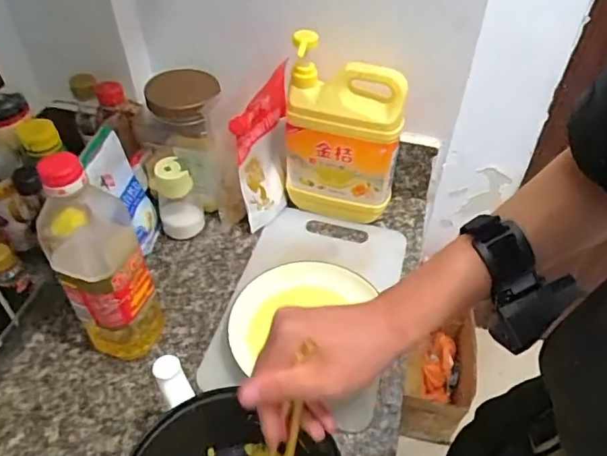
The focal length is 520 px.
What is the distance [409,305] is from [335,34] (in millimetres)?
369

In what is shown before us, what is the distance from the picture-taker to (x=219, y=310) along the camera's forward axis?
0.651 meters

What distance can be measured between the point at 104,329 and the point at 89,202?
13.9 centimetres

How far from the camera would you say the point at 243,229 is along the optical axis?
72.9cm

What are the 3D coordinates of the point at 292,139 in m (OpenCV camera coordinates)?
(-0.015, -0.114, 0.681)

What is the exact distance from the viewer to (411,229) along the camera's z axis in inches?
29.77

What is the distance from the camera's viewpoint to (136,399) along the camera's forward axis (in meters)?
0.572

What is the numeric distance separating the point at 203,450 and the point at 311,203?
0.376 metres

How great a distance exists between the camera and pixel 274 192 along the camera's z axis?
29.25 inches

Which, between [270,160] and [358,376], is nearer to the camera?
[358,376]

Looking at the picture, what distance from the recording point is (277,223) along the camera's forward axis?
2.434 ft

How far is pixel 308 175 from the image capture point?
714mm

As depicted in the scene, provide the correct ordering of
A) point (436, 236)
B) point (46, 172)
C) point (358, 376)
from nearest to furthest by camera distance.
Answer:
point (358, 376), point (46, 172), point (436, 236)

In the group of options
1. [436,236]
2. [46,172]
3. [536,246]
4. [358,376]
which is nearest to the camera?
[358,376]

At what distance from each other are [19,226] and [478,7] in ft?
1.995

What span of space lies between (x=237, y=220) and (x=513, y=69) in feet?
2.214

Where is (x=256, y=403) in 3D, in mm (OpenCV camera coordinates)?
(-30, 113, 339)

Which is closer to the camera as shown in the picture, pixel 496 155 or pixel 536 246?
pixel 536 246

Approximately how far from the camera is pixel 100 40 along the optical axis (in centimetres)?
70.7

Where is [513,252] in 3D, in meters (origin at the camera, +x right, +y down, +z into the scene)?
(0.156, 0.018, 0.383)

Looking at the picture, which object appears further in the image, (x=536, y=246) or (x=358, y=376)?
(x=536, y=246)

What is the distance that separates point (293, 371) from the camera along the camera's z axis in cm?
34.2

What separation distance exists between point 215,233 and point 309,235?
0.133 meters
